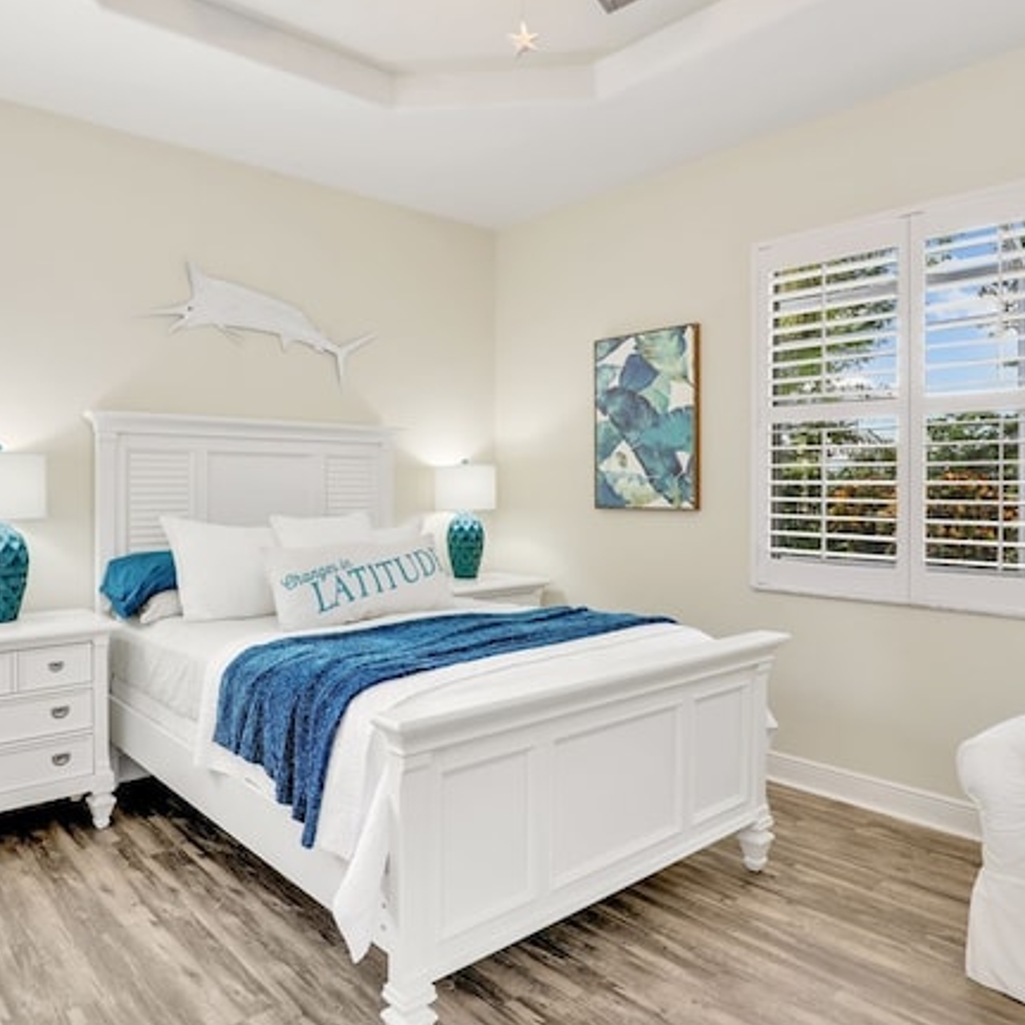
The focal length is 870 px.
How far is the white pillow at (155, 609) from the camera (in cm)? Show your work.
Edge pixels: (134, 621), (181, 609)
Actual span ≈ 19.2 cm
Span in the image = √((181 - 134)² + (621 - 609)²) = 49 px
Distance from the camera = focal length × actual span / span in the image = 870 × 19.2 / 49 = 340.9 cm
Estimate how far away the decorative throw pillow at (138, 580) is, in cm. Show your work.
Edge pixels: (100, 585), (177, 585)
Actual span ≈ 30.7 cm
Span in the image = 177 - 100 = 77 px
Distance from the camera = focal length × actual span / span in the image = 870 × 30.7 / 77 = 346.9 cm
